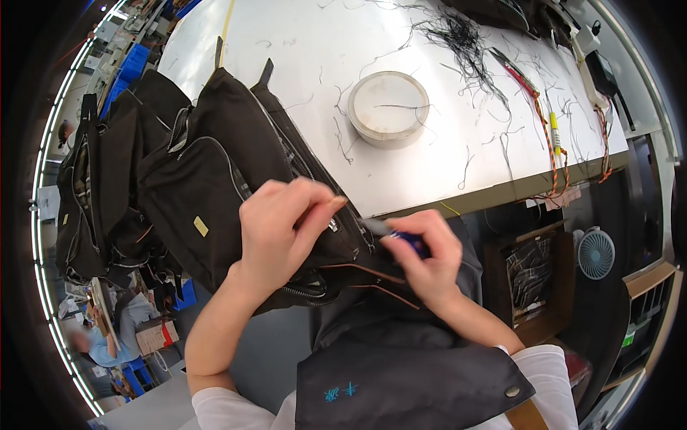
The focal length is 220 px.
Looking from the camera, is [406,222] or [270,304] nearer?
[406,222]

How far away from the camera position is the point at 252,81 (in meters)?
0.30

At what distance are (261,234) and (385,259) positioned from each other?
14.9 centimetres

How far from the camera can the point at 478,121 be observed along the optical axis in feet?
0.76

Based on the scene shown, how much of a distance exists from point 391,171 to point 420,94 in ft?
0.32

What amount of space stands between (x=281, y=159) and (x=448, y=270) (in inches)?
8.32

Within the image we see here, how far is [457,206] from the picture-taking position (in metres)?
0.24

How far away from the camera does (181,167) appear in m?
0.23

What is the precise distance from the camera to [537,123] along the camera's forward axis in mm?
208

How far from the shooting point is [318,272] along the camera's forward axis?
0.26 m

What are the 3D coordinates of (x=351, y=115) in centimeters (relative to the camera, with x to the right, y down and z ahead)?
(-0.3, -11.2, 22.9)

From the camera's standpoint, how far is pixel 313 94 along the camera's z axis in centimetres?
27.9

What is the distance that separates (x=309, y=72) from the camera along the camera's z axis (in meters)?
0.28

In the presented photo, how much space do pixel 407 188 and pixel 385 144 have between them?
0.06 metres

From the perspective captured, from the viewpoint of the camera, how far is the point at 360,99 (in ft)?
0.74

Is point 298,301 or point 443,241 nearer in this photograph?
point 443,241

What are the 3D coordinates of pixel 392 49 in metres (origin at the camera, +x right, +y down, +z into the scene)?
(0.056, -0.239, 0.250)

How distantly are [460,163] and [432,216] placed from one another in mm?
84

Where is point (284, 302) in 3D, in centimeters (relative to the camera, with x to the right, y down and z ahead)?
(-9.2, 11.5, 26.3)

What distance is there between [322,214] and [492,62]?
0.32 meters
